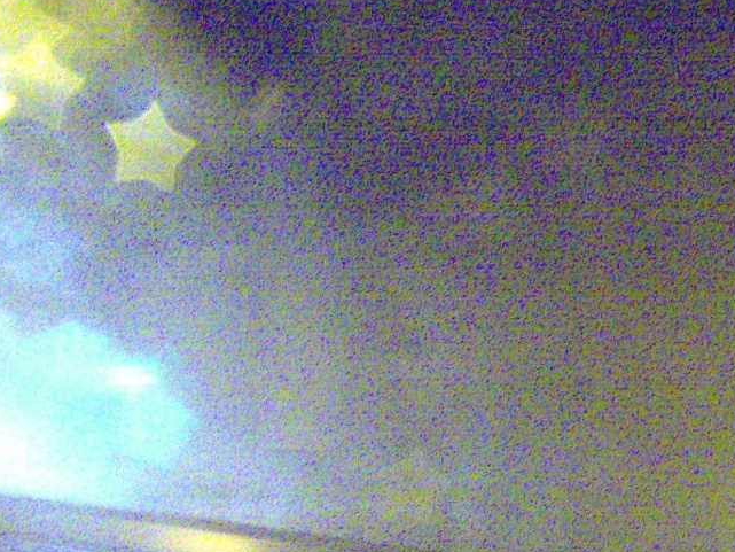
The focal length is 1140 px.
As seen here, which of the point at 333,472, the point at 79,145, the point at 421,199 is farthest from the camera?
the point at 79,145

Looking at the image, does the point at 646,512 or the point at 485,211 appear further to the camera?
the point at 485,211

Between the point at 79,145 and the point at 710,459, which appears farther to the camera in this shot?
the point at 79,145

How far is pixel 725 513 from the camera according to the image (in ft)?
22.0

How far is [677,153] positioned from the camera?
7.19m

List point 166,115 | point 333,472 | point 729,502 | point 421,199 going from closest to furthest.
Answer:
point 729,502
point 421,199
point 333,472
point 166,115

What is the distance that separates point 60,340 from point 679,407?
7.96 meters

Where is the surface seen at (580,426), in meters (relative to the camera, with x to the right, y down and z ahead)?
(1.46, 1.00, 7.66)

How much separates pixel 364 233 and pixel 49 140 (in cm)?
470

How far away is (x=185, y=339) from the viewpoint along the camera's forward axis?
11.3m

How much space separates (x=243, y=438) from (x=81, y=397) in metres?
3.05

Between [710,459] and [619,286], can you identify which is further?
[619,286]

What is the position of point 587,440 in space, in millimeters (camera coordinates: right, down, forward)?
(1503, 1084, 7629)

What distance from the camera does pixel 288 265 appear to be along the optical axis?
33.1 ft

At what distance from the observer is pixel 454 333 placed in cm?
864

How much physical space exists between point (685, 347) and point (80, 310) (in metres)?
7.52

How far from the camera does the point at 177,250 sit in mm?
11402

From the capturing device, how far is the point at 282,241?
400 inches

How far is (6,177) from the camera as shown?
44.5ft

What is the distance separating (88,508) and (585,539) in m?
6.28

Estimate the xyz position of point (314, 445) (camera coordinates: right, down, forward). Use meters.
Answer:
(-0.43, 1.39, 9.68)

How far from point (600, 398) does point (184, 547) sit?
5013 mm

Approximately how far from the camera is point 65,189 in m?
12.7
